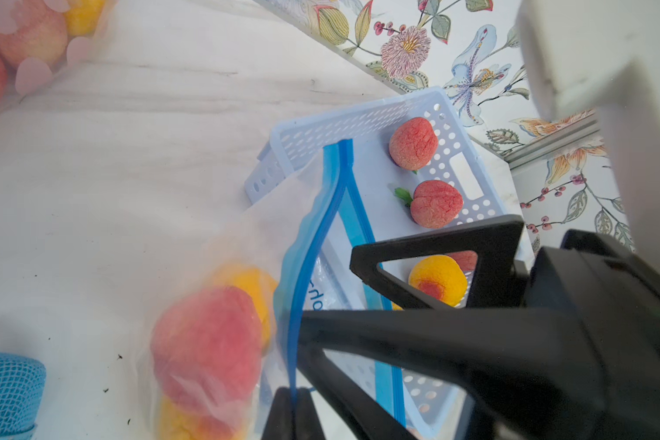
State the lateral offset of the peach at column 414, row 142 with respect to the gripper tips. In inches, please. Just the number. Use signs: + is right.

+6.5

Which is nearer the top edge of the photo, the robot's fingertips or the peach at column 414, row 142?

the peach at column 414, row 142

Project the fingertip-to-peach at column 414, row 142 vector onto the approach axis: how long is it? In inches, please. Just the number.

13.6

